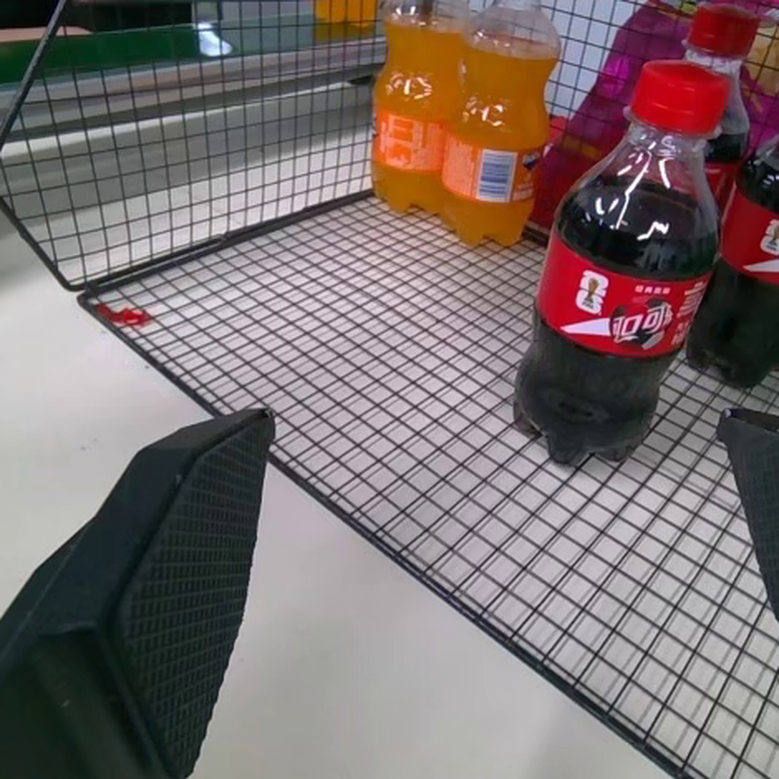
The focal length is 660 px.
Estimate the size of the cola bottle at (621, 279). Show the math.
True span ≈ 15.6 cm
Endpoints: (564, 464), (690, 62)
Span in the image = √((690 - 564)² + (464 - 62)²) = 421 px
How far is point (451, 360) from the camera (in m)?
0.334
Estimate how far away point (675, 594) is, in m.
0.242
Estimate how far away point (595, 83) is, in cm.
44.7
